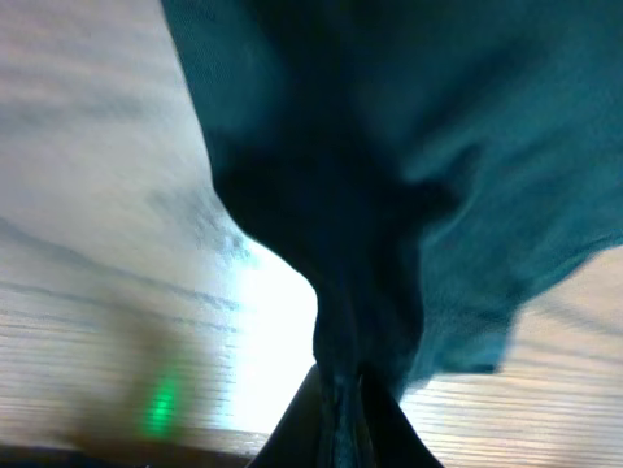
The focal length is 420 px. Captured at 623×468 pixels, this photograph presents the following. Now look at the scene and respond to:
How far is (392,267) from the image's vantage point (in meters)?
0.150

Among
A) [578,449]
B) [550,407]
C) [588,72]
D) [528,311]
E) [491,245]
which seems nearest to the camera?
[588,72]

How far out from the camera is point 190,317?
0.563 feet

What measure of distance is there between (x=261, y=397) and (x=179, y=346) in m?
0.048

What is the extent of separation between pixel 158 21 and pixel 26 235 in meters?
0.089

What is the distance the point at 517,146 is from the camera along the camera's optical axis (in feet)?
0.413

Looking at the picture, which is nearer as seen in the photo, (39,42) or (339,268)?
(39,42)

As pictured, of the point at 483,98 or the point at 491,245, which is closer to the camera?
the point at 483,98

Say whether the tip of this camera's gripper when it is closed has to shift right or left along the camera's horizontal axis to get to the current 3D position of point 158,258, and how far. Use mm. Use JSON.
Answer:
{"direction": "left", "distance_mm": 60}

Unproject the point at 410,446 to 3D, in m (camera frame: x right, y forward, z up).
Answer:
(0.014, 0.060, -0.031)

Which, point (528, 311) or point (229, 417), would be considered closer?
point (528, 311)

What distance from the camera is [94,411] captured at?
208 mm

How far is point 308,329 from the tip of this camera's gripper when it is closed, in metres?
0.079

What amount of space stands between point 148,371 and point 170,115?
4.70 inches

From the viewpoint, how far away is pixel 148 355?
0.606 feet

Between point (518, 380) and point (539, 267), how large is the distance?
0.234ft

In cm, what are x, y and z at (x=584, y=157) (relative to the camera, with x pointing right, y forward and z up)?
(8.7, 12.8, 2.4)

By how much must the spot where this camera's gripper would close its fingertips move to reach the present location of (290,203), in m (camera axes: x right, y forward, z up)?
(-0.013, 0.044, 0.044)

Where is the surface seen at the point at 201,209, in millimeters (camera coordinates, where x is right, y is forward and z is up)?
(-36, 143, 8)

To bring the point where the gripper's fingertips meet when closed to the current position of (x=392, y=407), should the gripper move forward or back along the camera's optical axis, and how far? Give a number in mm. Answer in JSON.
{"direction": "back", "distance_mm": 24}

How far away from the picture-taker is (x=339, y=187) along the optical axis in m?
0.137

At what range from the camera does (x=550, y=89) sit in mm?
116

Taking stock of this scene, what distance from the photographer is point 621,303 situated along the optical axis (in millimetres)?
164

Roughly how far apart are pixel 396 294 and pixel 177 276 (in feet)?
0.268

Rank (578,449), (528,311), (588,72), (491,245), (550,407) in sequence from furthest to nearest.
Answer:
(578,449), (550,407), (528,311), (491,245), (588,72)

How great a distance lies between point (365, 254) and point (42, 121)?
106mm

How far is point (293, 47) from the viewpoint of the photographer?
11.3 cm
